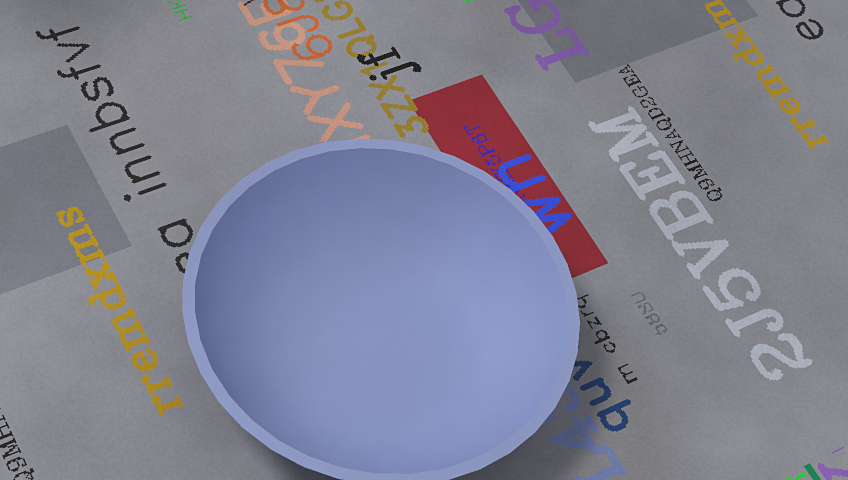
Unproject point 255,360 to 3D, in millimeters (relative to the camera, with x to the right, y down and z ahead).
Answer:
(-42, 30, 452)

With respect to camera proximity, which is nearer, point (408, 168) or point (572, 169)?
point (408, 168)

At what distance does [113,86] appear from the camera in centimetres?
49.8

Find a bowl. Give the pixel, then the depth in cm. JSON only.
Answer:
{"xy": [380, 311], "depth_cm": 46.8}

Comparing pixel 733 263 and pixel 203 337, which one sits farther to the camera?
pixel 733 263

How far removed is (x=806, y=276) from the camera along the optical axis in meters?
0.499

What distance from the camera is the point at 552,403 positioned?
0.436 metres

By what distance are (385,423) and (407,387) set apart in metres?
0.012

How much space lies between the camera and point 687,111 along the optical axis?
0.524 m

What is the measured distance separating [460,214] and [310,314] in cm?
4.8

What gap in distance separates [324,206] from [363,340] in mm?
37

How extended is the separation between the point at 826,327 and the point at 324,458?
5.87 inches

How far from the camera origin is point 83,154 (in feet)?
1.589

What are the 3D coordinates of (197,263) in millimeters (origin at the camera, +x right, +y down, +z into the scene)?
(-55, 6, 442)

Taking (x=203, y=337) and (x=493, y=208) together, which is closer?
(x=203, y=337)

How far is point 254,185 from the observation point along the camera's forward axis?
45.7 centimetres

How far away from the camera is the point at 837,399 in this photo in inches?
18.88

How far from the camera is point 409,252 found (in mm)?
477
